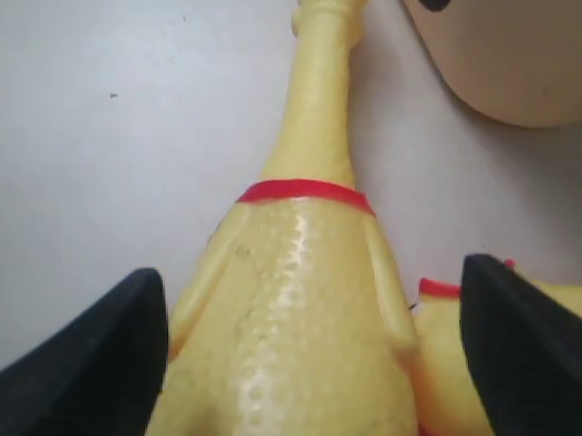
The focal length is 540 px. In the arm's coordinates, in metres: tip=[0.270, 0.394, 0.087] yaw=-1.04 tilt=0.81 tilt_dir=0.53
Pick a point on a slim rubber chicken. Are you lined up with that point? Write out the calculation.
Slim rubber chicken: pixel (450, 424)
Where the gripper would land if it went straight down: (304, 356)
Error right in the image ≈ 0.042 m
Error up in the image ≈ -0.023 m
Image right, in the arm's axes = (cos(yaw), sin(yaw)) = (cos(-1.04), sin(-1.04)) = (0.506, -0.862)
Image up, in the arm's axes = (-sin(yaw), cos(yaw)) = (0.862, 0.506)
Move = error right × image right + error up × image up = 0.042 × (0.506, -0.862) + (-0.023) × (0.862, 0.506) = (0.001, -0.048) m
New position = tip + move = (0.270, 0.394) + (0.001, -0.048) = (0.271, 0.346) m
Length of the move = √(0.001² + (-0.048)²) = 0.048 m
Lined up (within 0.02 m)? 0.048 ≥ 0.02, so no
